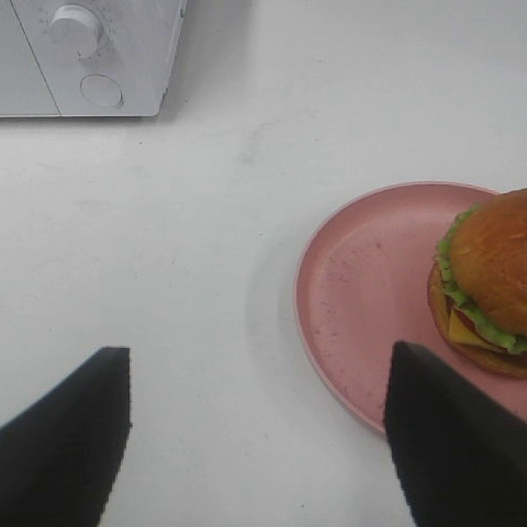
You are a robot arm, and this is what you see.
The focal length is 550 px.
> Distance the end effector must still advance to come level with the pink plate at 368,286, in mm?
approximately 260 mm
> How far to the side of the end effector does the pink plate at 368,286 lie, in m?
0.086 m right
